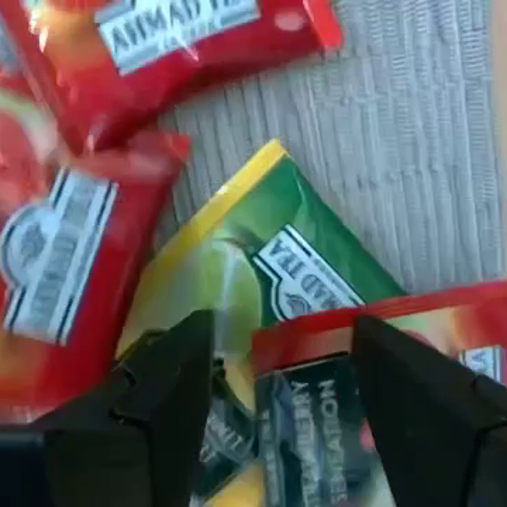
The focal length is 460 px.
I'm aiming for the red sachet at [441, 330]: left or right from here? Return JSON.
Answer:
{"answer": "right"}
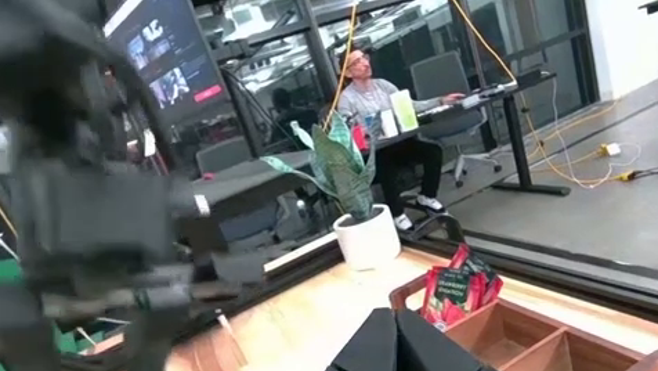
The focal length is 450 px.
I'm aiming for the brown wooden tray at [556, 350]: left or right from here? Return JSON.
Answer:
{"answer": "right"}
